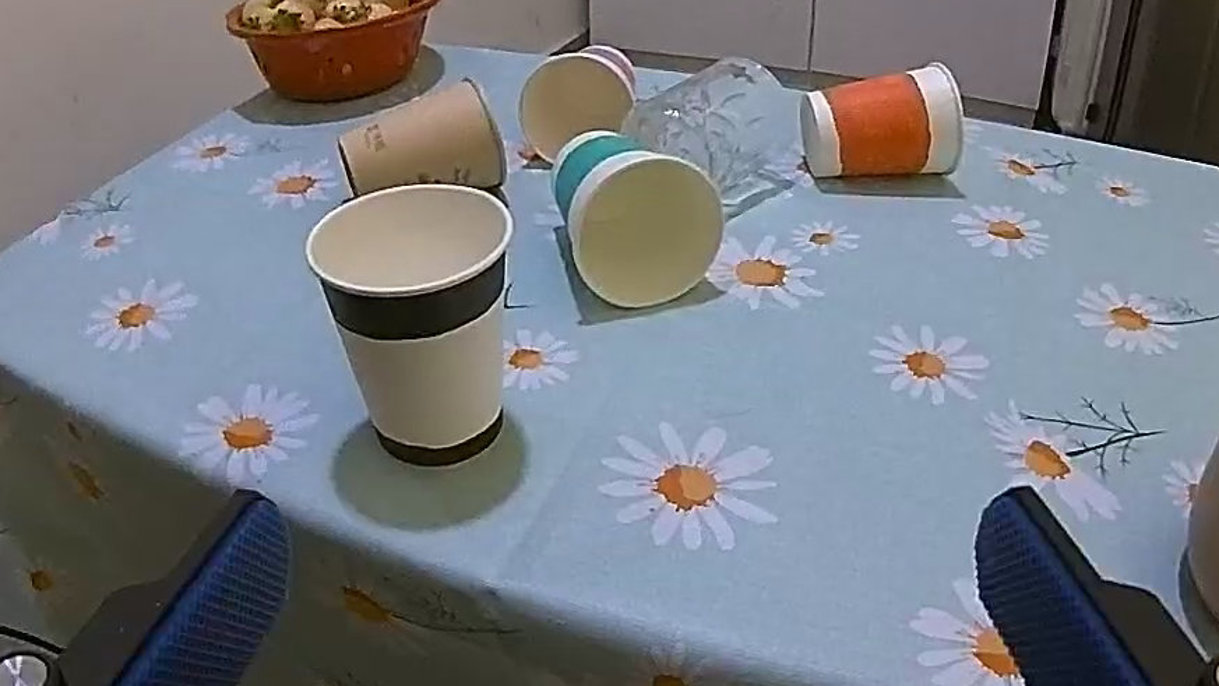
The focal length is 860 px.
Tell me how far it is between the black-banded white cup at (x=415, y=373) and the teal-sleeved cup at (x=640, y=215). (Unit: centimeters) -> Best guess: 14.4 centimeters.
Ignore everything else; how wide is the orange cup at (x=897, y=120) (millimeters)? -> 63 millimeters, roughly.
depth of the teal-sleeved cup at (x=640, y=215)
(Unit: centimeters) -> Estimated at 39.8 centimeters.
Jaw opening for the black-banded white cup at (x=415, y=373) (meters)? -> Close to 0.059 meters.
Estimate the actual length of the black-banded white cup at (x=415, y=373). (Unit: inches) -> 4.2 inches or so.
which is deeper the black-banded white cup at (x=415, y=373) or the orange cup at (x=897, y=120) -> The orange cup is farther.
